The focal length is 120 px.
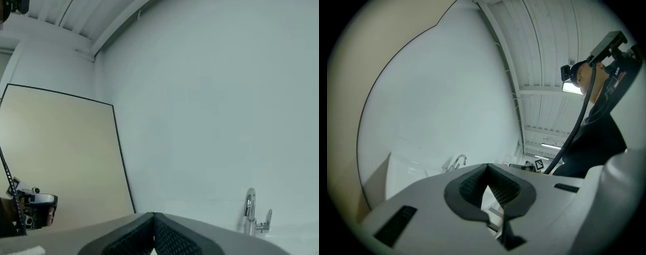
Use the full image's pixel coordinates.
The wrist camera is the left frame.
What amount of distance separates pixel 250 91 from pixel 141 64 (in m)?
0.87

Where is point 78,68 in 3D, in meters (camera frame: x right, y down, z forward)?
(-1.009, -0.792, 1.396)

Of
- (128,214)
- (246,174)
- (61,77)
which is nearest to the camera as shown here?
(246,174)

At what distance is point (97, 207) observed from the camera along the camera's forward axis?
0.64 m

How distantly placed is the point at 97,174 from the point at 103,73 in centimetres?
127.6

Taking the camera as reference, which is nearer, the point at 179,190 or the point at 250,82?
the point at 250,82

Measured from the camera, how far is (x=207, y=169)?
58.9 cm

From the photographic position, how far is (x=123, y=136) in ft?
3.37

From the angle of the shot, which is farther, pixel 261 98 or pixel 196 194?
pixel 196 194

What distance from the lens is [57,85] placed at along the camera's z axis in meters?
1.12

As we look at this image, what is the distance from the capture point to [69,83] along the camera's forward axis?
1.24m

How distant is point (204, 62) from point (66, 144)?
99.9 centimetres

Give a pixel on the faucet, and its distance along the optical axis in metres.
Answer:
(252, 211), 0.363 metres

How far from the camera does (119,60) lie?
1.31m

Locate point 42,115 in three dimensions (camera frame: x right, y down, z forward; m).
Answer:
(-0.773, -0.118, 0.654)

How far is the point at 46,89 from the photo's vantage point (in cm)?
101.7

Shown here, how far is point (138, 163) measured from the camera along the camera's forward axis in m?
0.88

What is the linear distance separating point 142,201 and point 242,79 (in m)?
0.98
